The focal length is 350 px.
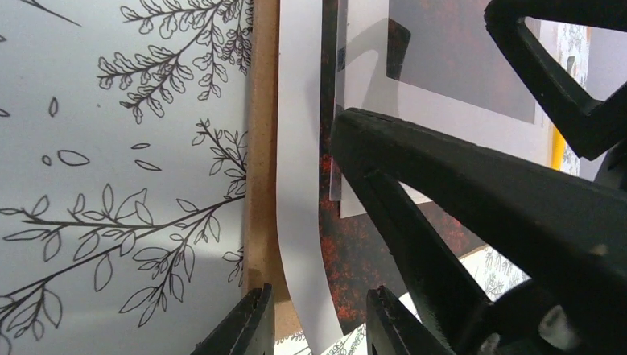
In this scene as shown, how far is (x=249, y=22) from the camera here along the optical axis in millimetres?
92

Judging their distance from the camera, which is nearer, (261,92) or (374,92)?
(261,92)

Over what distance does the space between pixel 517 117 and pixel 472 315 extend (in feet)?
0.71

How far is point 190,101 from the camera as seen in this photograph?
0.08m

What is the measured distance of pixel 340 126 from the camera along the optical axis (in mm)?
93

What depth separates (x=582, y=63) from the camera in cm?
49.4

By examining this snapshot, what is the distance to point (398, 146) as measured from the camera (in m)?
0.08

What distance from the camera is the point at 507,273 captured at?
0.29m

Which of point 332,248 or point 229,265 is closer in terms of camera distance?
point 229,265

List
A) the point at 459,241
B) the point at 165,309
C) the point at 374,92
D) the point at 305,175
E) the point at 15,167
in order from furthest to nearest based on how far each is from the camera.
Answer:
the point at 459,241 → the point at 374,92 → the point at 305,175 → the point at 165,309 → the point at 15,167

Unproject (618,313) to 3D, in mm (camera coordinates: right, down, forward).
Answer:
(42, 19, 48)

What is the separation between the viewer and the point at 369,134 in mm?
84

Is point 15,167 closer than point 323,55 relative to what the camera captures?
Yes

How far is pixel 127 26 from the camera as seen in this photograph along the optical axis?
71mm

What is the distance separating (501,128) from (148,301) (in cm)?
23.1

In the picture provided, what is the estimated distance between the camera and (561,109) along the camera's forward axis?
0.475ft

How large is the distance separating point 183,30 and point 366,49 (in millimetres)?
64

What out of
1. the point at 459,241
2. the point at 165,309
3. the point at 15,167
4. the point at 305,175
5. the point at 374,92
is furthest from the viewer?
the point at 459,241

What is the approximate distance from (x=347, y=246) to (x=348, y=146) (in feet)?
0.14

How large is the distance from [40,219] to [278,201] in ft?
0.18

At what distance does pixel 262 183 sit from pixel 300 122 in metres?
0.02

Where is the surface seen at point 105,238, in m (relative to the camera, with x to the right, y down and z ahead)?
(-0.043, 0.013, 0.071)

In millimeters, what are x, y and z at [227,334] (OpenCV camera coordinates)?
(-16, 30, 66)
